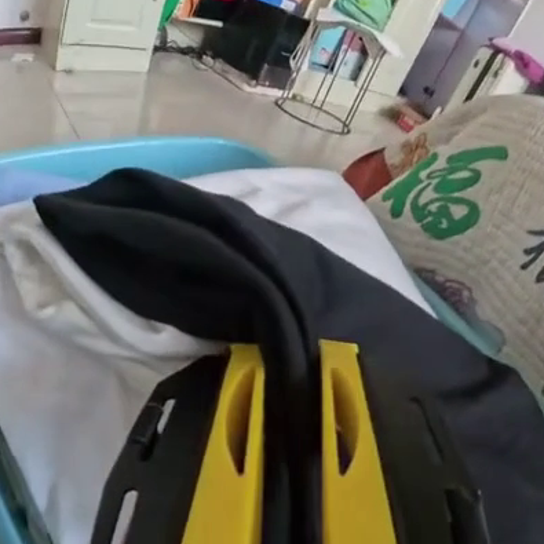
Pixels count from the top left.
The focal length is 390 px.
Tell me whether the surface at (2, 405) is closer to the camera than the surface at (343, 70). Yes or no? -> Yes
What distance separates the surface at (413, 11) from the camera (feet)? Tell me briefly. -> It's 7.5 feet away.
Which is the far one, the surface at (19, 106) or the surface at (525, 123)? Tell me briefly. -> The surface at (19, 106) is further.
